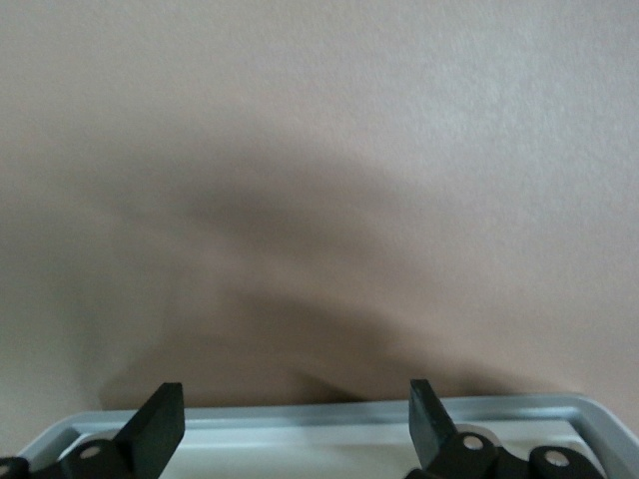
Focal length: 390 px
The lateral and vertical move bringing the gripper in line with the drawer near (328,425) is 1.3 centimetres right and 3.0 centimetres down.
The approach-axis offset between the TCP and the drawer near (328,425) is 2.3 centimetres.
